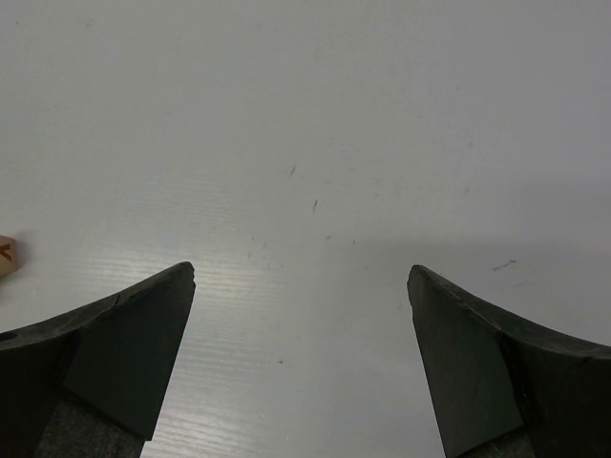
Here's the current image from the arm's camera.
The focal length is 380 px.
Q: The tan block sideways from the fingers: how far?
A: 9.7 in left
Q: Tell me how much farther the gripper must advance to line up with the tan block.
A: 3.5 in
